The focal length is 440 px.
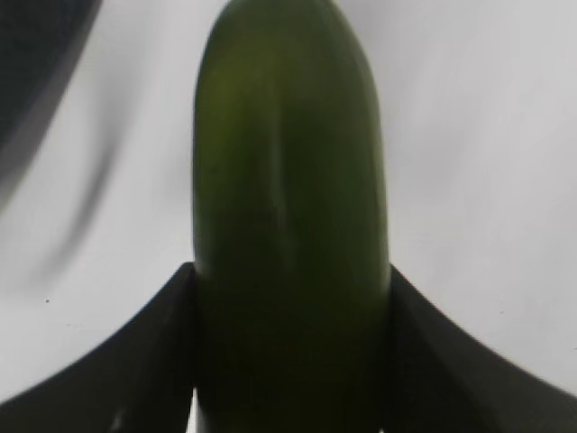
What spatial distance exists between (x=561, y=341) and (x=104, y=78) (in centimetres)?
28.4

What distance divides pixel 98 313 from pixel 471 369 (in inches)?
8.23

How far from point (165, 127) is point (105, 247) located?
69 mm

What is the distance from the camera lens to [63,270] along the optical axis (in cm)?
23.0

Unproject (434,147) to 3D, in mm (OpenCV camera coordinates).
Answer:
(76, -28, 236)

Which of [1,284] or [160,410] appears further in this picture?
[1,284]

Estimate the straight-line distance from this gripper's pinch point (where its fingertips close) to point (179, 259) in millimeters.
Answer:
125

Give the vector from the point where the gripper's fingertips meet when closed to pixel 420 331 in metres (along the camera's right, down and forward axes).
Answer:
(0.025, -0.001, -0.038)

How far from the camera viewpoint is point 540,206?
0.24 metres

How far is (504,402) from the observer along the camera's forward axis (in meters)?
0.06

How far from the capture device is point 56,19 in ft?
0.67

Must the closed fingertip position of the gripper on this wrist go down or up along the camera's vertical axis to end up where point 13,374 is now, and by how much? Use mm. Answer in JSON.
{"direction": "down", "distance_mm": 67}

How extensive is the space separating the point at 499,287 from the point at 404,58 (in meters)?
0.14

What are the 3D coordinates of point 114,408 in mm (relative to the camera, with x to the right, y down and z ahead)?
(-24, 28, 60)

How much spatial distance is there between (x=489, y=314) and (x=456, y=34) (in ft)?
0.50

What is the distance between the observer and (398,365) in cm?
9.0

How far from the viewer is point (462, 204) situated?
0.790ft

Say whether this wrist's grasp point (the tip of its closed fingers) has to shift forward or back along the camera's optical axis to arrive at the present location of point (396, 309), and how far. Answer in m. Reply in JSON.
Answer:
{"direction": "back", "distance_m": 0.029}

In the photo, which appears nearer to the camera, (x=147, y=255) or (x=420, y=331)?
(x=420, y=331)

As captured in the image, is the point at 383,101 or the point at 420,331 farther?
the point at 383,101

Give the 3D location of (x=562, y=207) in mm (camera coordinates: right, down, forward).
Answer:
(149, 4, 245)

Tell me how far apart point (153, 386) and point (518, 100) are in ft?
0.77

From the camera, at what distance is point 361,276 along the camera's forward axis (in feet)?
0.32

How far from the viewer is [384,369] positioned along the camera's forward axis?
0.10 m

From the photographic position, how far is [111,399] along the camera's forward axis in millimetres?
63
